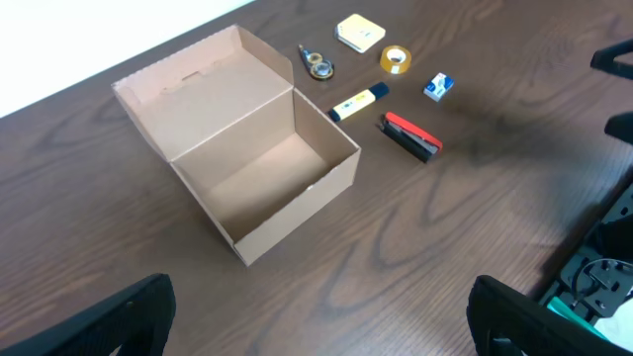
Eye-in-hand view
The estimated depth of pixel (529,321) from the camera is 6.8 cm.
Measured from the camera, pixel (308,36) is 63.9 cm away.
The camera is separated from pixel (534,133) by 54.4 cm.
The distance from the camera to pixel (151,282) is 8.5 cm.
Between pixel (23,163) and pixel (375,49), the one that lies farther from the camera is pixel (375,49).
The camera is separated from pixel (565,129) by 54.9 cm.
